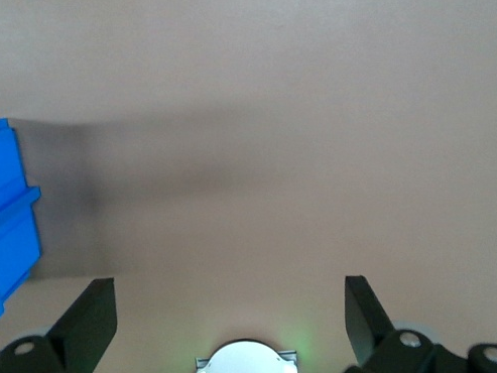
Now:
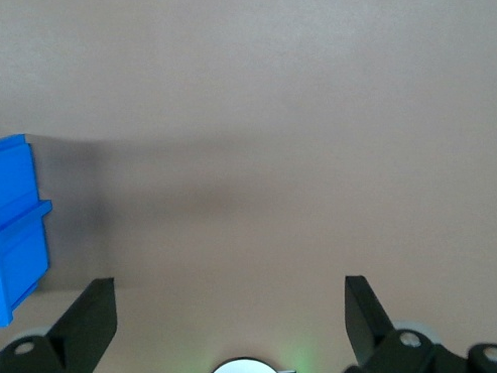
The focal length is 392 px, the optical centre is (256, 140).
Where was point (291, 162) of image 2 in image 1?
[290, 142]
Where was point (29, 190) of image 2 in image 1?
[15, 176]
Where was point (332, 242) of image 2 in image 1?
[332, 223]
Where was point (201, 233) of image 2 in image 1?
[197, 217]
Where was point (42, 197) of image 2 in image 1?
[30, 183]
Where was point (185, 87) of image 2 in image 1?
[177, 64]
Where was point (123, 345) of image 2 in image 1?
[121, 330]
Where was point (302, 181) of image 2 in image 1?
[301, 162]
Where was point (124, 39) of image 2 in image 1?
[109, 14]
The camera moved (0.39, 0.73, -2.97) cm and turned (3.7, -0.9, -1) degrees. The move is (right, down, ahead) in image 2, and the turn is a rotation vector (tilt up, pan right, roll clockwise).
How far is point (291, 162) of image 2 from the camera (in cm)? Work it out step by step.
Same point in image 1: (290, 142)
Lens distortion: small
Without the rotation = (290, 142) rotated by (-3.7, 0.9, 1) degrees = (296, 168)
Shift in y = 168 - 162 = 6 px, too small to triangulate
Depth ≈ 64.5 cm
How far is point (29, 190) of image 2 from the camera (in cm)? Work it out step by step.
Same point in image 1: (15, 176)
Lens distortion: small
Without the rotation = (15, 176) rotated by (-3.7, 0.9, 1) degrees = (21, 197)
Shift in x = 21 - 29 = -8 px, too small to triangulate
Depth ≈ 62.5 cm
